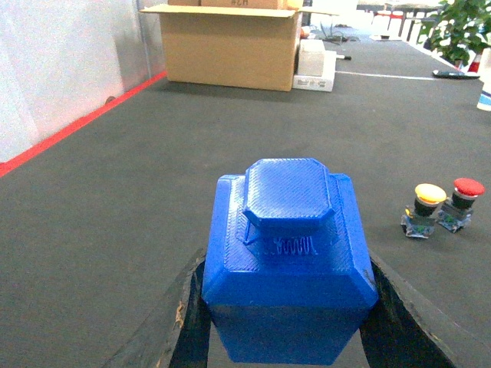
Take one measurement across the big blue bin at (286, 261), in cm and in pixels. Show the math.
Physical size ≈ 4.1 cm
Opposite edges: (205, 261), (369, 261)
Size in pixels = 369 − 205 = 164 px
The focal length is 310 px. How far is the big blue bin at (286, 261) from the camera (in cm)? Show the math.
Distance from the camera = focal length × physical size ÷ size in pixels = 310 × 4.1 ÷ 164 = 7.8 cm
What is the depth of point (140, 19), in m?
1.080
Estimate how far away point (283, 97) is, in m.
1.027
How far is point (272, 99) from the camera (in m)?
1.010
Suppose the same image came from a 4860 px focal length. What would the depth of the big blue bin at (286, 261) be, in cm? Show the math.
Distance from the camera = focal length × physical size ÷ size in pixels = 4860 × 4.1 ÷ 164 = 121.5 cm
